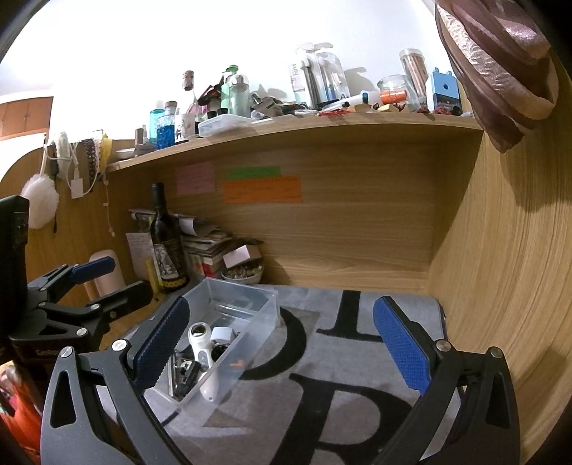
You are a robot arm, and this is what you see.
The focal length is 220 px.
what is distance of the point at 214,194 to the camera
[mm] 588 millimeters
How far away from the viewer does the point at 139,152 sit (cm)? 39.1 centimeters
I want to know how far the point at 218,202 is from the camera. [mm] 591 millimeters
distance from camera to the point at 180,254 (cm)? 48.2 centimeters
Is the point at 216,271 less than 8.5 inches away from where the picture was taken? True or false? False
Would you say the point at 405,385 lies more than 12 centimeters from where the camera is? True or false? True
